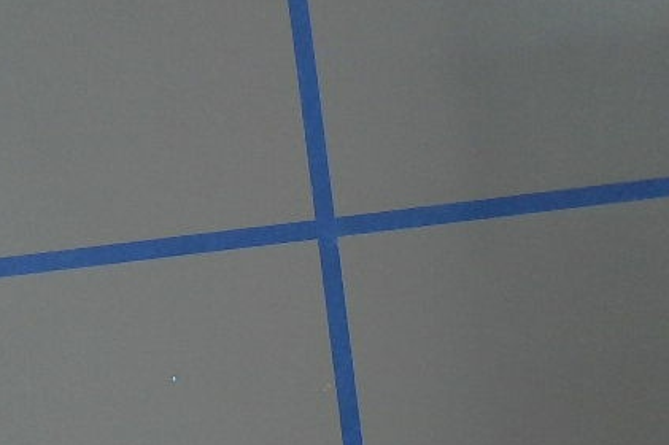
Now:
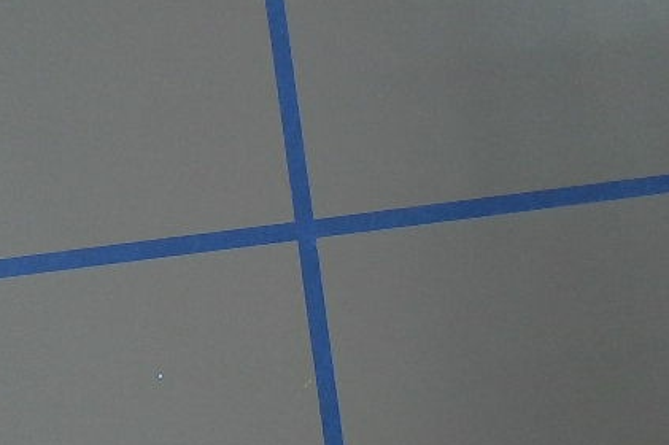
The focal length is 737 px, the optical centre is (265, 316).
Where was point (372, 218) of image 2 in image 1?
[395, 216]
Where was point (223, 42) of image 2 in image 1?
[241, 31]
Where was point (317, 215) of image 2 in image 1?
[338, 213]
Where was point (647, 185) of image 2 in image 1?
out of view
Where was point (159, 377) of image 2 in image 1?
[174, 380]
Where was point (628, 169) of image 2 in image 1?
[660, 166]
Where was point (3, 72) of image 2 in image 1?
[12, 61]
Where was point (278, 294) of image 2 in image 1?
[297, 295]
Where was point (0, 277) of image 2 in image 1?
[9, 275]
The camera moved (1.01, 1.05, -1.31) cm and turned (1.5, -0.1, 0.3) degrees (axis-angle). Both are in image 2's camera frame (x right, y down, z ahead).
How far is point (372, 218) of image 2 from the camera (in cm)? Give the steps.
Same point in image 1: (395, 216)
Lens distortion: small
Corrected for the turn = (395, 216) rotated by (-1.5, 0.1, -0.3) degrees = (395, 235)
Shift in x = 395 − 372 = 23 px
Pixels from centre = 395 − 265 = 130 px
Depth = (focal length × move right − pixels from centre × move ahead) ÷ shift = (737 × 1.01 − 130 × (-1.31)) ÷ 23 = (744.37 − (-170.3)) ÷ 23 = 914.67 ÷ 23 = 39.8 cm
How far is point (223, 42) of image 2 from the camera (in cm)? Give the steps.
Same point in image 1: (241, 31)
Lens distortion: small
Corrected for the turn = (241, 31) rotated by (-1.5, 0.1, -0.3) degrees = (241, 53)
Shift in x = 241 − 223 = 18 px
Pixels from centre = 241 − 265 = -24 px
Depth = (focal length × move right − pixels from centre × move ahead) ÷ shift = (737 × 1.01 − (-24) × (-1.31)) ÷ 18 = (744.37 − 31.44) ÷ 18 = 712.93 ÷ 18 = 39.6 cm
